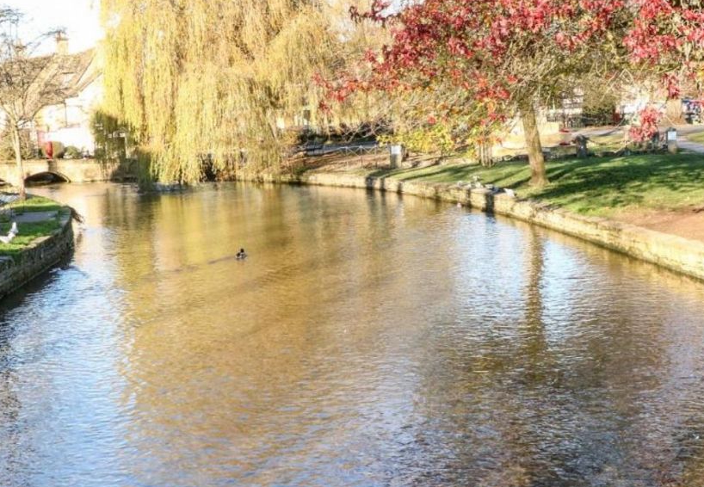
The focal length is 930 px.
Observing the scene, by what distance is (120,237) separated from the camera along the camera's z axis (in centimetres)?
2594

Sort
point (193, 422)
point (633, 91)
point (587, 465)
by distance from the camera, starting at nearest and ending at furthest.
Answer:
point (587, 465) < point (193, 422) < point (633, 91)

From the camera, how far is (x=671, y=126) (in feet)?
108

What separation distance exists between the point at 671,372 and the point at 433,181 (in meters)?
22.9

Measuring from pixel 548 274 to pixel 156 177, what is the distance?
29.4m

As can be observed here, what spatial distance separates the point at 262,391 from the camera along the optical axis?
35.2 ft

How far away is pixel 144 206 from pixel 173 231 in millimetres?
9776

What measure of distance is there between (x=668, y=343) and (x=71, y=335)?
853cm

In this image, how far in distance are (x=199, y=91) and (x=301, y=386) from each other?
27.9 metres

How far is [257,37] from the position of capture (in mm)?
38473

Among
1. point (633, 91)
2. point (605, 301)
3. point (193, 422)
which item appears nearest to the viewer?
point (193, 422)

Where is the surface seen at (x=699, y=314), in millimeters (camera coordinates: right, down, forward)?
(4943, 1010, 13372)

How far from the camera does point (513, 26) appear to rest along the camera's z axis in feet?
52.8

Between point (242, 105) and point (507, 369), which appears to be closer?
point (507, 369)

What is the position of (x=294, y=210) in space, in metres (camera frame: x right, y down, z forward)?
(-1.87, -1.08, 30.44)

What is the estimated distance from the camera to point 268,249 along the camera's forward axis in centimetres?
2190

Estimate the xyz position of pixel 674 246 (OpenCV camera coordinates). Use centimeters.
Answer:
(567, 5, 1652)

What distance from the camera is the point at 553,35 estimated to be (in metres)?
17.1

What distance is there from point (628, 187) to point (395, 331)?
13.6 meters

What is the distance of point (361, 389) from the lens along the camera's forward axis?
1067 centimetres

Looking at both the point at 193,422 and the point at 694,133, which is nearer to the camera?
the point at 193,422

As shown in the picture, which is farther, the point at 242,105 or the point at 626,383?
the point at 242,105

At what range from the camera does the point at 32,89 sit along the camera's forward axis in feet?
175
